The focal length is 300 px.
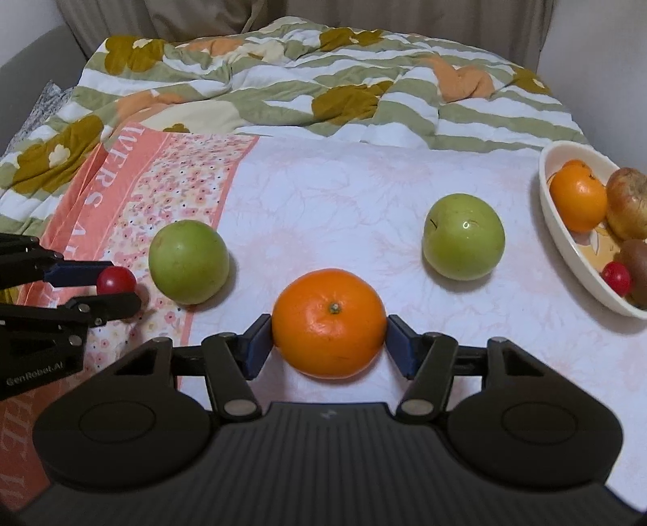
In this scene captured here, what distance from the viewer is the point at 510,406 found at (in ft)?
0.164

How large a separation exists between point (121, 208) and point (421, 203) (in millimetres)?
272

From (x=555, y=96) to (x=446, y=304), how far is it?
1238 mm

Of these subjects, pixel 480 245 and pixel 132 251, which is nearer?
pixel 480 245

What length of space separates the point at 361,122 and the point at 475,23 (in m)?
1.035

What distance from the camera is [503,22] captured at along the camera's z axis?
34.59 inches

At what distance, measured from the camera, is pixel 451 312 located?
179mm

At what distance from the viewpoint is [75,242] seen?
0.216 m

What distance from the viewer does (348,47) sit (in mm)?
822

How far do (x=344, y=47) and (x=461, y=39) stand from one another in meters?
0.640

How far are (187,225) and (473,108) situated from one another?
74.1 centimetres

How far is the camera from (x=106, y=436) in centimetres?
3.8

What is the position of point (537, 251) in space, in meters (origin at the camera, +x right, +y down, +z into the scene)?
(0.169, 0.002, 0.200)

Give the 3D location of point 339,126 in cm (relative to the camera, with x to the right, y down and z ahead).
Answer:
(2.5, -25.0, 58.6)

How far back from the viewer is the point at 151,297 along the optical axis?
0.190 m

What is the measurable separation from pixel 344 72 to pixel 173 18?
84.1cm

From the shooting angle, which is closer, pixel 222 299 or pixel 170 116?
pixel 222 299

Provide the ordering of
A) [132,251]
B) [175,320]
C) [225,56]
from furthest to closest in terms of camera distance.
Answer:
[225,56], [132,251], [175,320]

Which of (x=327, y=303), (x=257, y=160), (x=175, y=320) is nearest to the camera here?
(x=327, y=303)

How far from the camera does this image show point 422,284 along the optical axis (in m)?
0.191

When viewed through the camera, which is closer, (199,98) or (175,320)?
(175,320)

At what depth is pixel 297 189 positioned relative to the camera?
239mm

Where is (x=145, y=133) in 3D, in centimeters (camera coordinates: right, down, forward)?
(-22.2, -14.1, 30.2)
